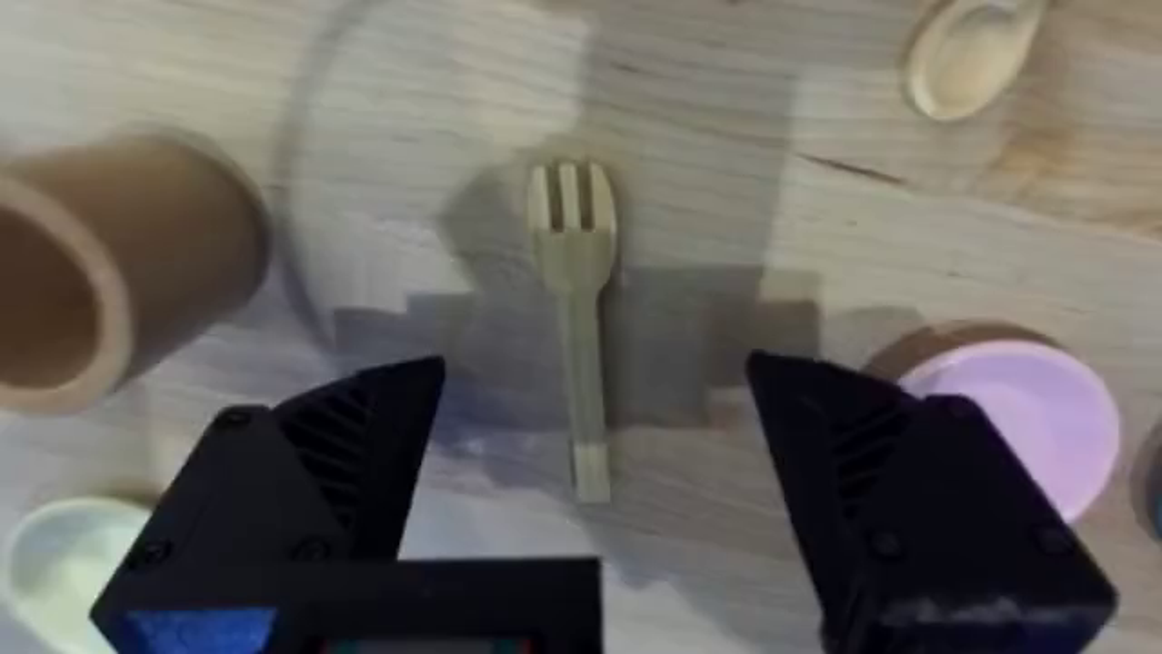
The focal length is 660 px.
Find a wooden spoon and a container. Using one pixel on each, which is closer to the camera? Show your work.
Wooden spoon: at (972, 53), depth ≈ 17.2 cm
Container: at (109, 273), depth ≈ 14.5 cm
Compare the depths: 14.5 < 17.2
Answer: container
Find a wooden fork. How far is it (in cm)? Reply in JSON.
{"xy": [578, 300], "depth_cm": 19.6}
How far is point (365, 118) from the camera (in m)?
0.187
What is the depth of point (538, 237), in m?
0.191
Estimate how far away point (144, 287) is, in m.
0.151
